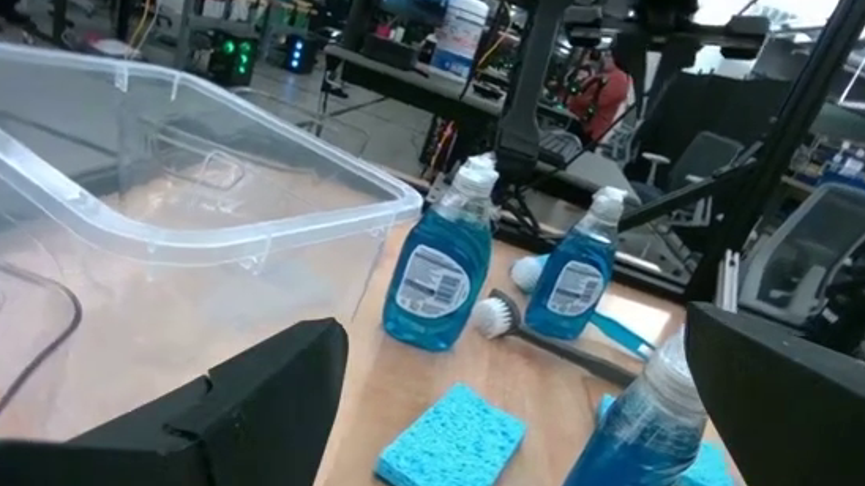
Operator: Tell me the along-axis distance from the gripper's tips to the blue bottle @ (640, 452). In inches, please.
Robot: 3 in ahead.
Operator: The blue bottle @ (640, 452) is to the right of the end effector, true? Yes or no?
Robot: yes
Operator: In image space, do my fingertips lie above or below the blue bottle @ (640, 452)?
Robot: The fingertips appear above the blue bottle @ (640, 452) in the photo.
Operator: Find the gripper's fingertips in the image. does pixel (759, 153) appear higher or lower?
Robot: In the image, pixel (759, 153) appears higher than the gripper's fingertips.
